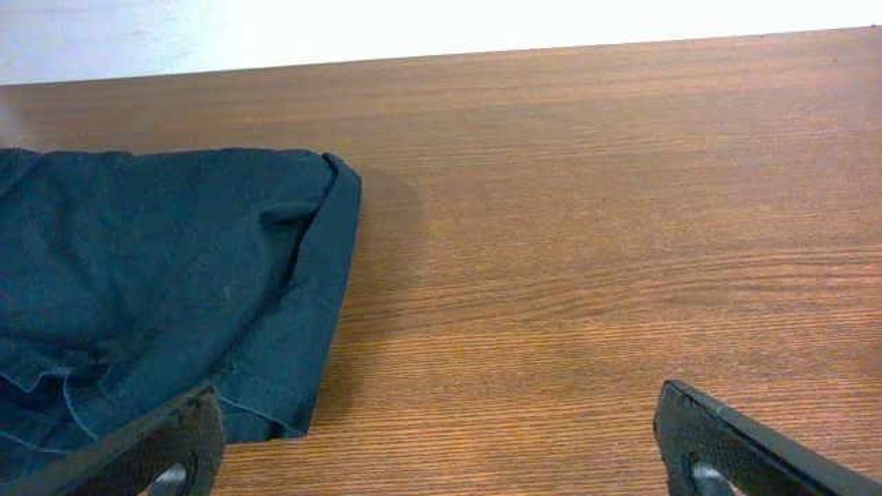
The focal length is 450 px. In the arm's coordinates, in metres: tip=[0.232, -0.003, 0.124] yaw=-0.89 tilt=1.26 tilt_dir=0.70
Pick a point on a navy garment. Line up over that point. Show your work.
Navy garment: at (175, 259)
Spot straight below the gripper: below the image
Offset right in the image ≈ -0.166 m
Offset up in the image ≈ 0.143 m
Image right, in the arm's axes = (cos(yaw), sin(yaw)) = (cos(-0.89), sin(-0.89)) = (0.629, -0.777)
Image up, in the arm's axes = (-sin(yaw), cos(yaw)) = (0.777, 0.629)
Move = offset right · image right + offset up · image up = -0.166 · (0.629, -0.777) + 0.143 · (0.777, 0.629) = (0.007, 0.219) m
New position = tip + move = (0.232, -0.003) + (0.007, 0.219) = (0.239, 0.216) m
Length of the move = √(0.007² + 0.219²) = 0.219 m
Already lined up (within 0.02 m)? 0.219 ≥ 0.02, so no
